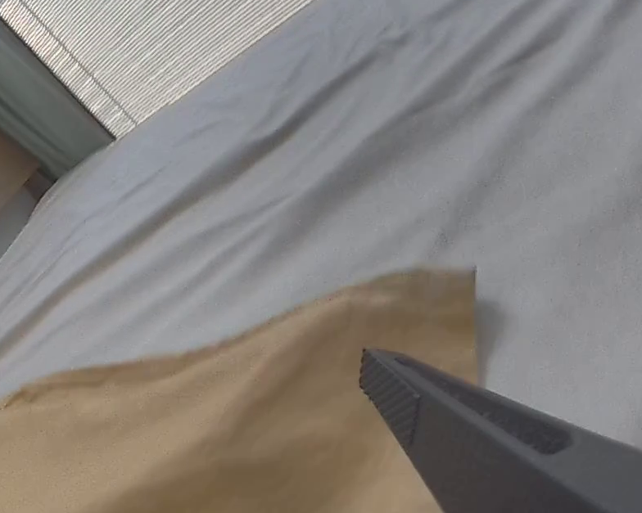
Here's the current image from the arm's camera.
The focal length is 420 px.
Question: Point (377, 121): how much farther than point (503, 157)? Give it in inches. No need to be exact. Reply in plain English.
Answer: About 4in.

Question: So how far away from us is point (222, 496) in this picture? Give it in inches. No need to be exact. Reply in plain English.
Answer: I'd say 7in.

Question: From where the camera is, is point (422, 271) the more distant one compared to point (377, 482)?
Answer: Yep.

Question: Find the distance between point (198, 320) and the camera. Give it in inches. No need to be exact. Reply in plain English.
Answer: Maybe 13in.

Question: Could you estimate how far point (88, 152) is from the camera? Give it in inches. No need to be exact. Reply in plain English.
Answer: About 45in from the camera.

